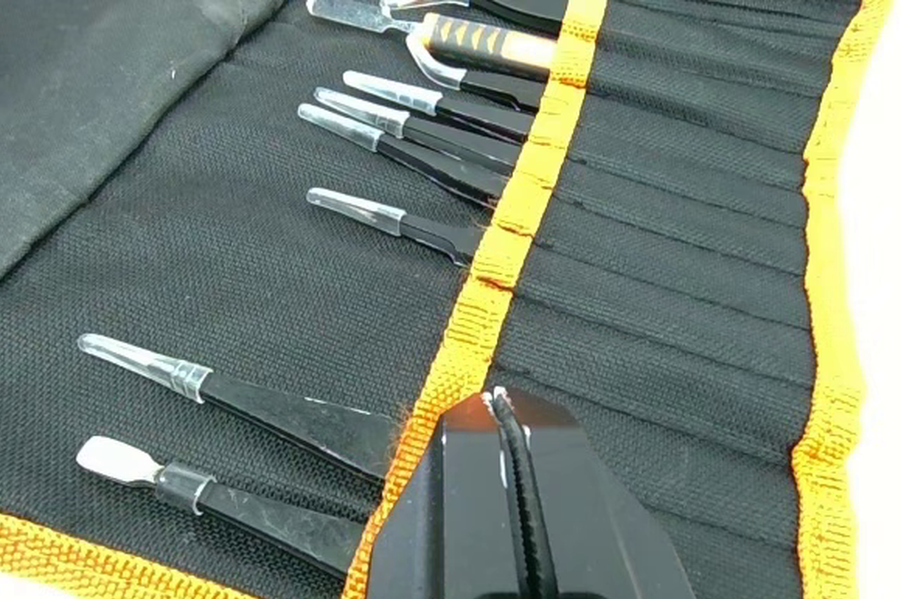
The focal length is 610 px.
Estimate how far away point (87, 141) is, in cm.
13.1
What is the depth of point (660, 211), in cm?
13.6
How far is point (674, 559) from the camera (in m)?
0.07
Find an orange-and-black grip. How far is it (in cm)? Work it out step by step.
Pixel: (483, 45)
Endpoints: (422, 33), (550, 59)
Apparent size = √((550 − 422)² + (59 − 33)²) = 131 px
Physical size ≈ 3.4 cm
Distance from the camera = focal length × physical size / apparent size = 610 × 3.4 / 131 = 15.8 cm
